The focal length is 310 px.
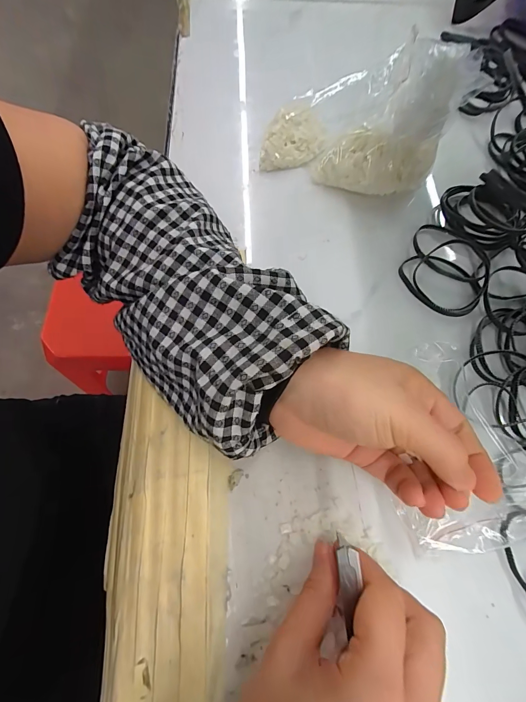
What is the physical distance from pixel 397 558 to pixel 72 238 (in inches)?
11.52

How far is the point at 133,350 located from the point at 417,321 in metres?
0.218

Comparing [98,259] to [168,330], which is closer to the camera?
[168,330]

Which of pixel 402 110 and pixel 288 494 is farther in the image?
pixel 402 110

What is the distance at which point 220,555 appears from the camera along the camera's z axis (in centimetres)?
19.4

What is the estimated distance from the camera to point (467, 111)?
334 mm

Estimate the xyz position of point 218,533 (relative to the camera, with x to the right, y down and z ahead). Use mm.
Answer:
(-28, 115, 198)

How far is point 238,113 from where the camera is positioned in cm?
34.1

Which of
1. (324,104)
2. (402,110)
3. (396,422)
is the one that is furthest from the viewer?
(324,104)

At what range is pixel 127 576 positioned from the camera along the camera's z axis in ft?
0.606

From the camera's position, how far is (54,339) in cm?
53.9

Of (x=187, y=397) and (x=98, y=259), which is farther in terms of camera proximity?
(x=98, y=259)

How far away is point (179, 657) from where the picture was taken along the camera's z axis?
6.93 inches

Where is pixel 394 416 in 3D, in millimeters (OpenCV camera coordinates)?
(61, 30, 145)

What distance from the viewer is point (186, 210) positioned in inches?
8.12

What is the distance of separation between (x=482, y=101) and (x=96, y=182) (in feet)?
1.309

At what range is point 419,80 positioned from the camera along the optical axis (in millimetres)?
221

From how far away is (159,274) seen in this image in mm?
186

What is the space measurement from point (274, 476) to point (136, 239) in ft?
0.591

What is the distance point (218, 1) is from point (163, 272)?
1.489ft

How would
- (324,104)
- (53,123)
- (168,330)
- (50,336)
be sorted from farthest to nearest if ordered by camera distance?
(50,336), (324,104), (53,123), (168,330)

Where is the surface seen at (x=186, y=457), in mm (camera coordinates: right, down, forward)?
(-50, 70, 207)

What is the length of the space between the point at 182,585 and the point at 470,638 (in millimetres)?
173
